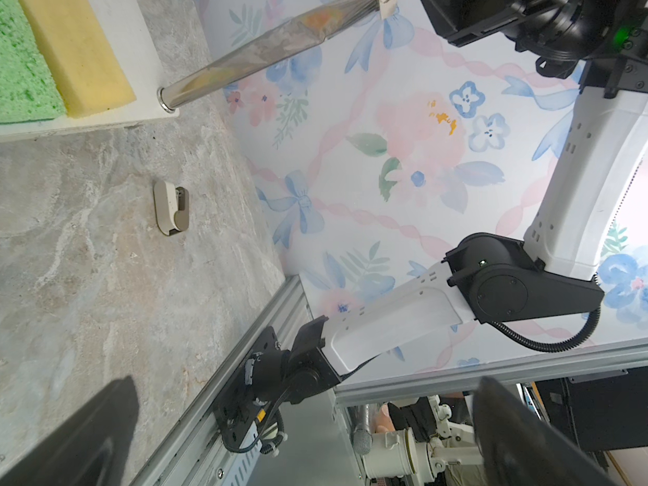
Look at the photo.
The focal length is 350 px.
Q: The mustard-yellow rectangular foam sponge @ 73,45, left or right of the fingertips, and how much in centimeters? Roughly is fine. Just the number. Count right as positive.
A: -20
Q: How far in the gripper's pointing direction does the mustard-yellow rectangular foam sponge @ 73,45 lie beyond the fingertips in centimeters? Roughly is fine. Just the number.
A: 26
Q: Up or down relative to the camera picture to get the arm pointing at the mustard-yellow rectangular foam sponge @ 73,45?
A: up
